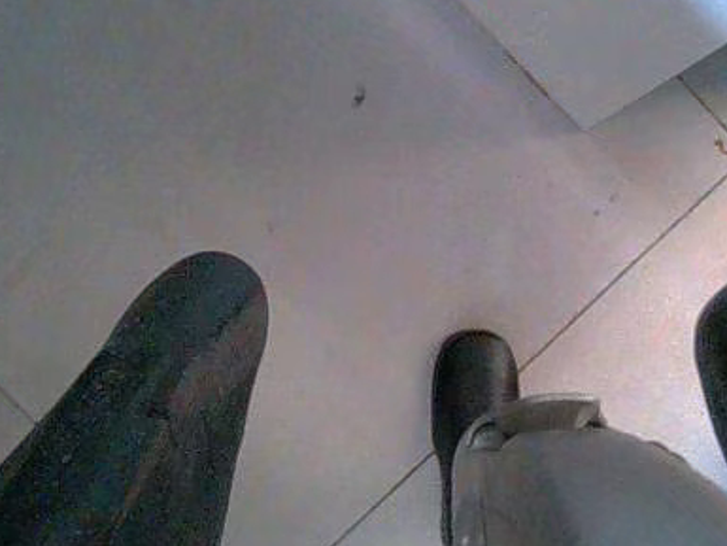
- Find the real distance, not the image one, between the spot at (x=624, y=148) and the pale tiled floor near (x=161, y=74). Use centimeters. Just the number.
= 37.4
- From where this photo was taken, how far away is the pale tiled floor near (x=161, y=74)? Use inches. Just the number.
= 24.7
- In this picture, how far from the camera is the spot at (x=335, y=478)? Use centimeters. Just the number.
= 62.4
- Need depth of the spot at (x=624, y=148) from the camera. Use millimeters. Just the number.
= 604
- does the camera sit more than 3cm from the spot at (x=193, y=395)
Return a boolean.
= True
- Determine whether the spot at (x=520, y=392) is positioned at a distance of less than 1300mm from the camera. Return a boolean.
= True
